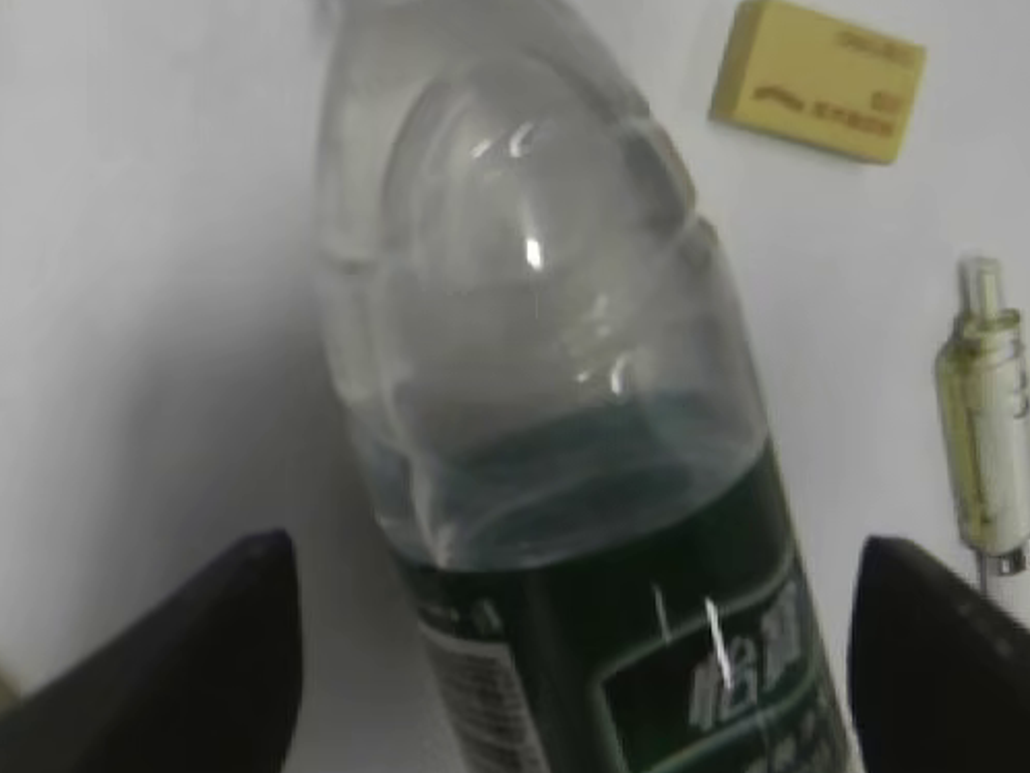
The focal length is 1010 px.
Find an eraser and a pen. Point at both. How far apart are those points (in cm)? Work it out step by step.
Eraser: at (818, 79), depth ≈ 16.3 cm
Pen: at (989, 439), depth ≈ 19.1 cm
Offset in the image plane ≈ 7.2 cm
Depth offset = 19.1 − 16.3 = 2.8 cm
Total distance = √(offset in the image plane² + depth offset²) = √(7.2² + 2.8²) = 7.7 cm
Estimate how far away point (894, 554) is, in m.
0.111
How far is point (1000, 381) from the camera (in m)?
0.187
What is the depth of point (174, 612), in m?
0.097
